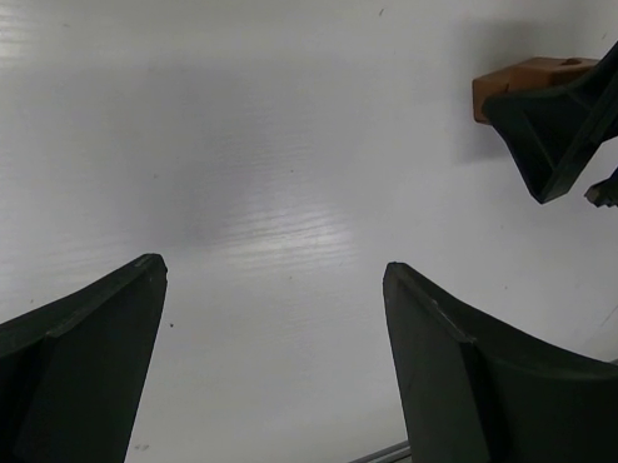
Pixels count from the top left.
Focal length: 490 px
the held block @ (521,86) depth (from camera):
301 millimeters
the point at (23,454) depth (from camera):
73 millimeters
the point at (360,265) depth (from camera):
342 millimeters
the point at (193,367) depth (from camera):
308 millimeters
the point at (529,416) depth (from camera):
59 millimeters
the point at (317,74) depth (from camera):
274 millimeters
